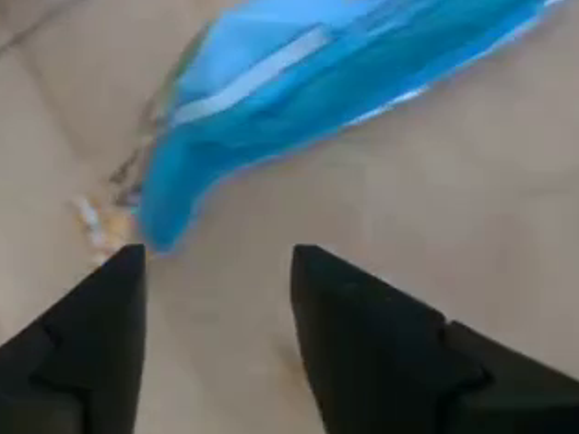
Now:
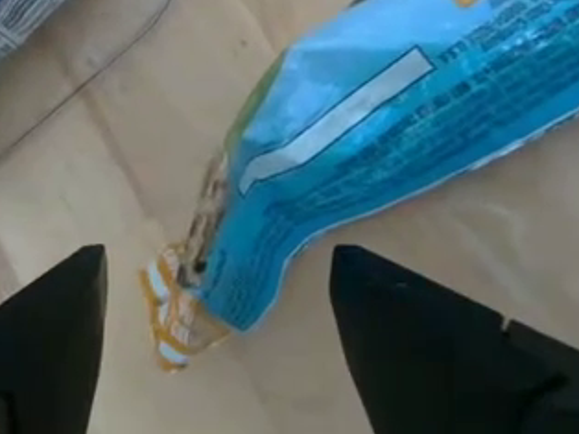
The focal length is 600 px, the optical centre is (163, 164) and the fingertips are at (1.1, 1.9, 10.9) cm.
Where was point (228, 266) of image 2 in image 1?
[156, 193]
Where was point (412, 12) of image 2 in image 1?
out of view
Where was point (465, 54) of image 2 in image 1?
[353, 34]
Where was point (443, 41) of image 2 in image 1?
[338, 22]
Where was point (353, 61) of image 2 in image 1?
[268, 31]
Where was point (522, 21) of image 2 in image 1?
[394, 12]
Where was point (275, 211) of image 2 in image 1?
[197, 150]
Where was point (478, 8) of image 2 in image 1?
out of view
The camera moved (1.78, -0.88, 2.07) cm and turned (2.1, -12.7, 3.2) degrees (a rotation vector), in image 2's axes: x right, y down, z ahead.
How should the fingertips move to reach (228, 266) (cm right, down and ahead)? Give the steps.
In image 1: (156, 193)
Lens distortion: small
Corrected for the turn = (156, 193) rotated by (-2.1, 12.7, -3.2) degrees = (293, 213)
Parallax in x = 293 - 228 = 65 px
Pixels from centre = 293 - 163 = 130 px
Depth = (focal length * move right - pixels from centre * move ahead) / parallax = (600 * 1.78 - 130 * 2.07) / 65 = (1068 - 269.1) / 65 = 798.9 / 65 = 12.3 cm
Right of the camera = (x - centre x) * depth / focal length = (228 - 163) * 12.3 / 600 = 1.3 cm
Down from the camera = (y - centre y) * depth / focal length = (266 - 164) * 12.3 / 600 = 2.1 cm
Offset = (right, down, depth) - fingertips = (1.3, 2.1, 12.3) - (1.1, 1.9, 10.9) = (0.2, 0.2, 1.4) cm
Would the fingertips close on that exact spot? maybe
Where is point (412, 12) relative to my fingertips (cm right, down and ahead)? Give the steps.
In image 1: out of view, so can't triangulate
Depth ≈ 10.8 cm
Right of the camera = (x - centre x) * depth / focal length = (412 - 163) * 10.8 / 600 = 4.5 cm
Down from the camera = (y - centre y) * depth / focal length = (12 - 164) * 10.8 / 600 = -2.7 cm
Offset = (right, down, depth) - fingertips = (4.5, -2.7, 10.8) - (1.1, 1.9, 10.9) = (3.4, -4.6, -0.1) cm
Would the fingertips close on that exact spot? no
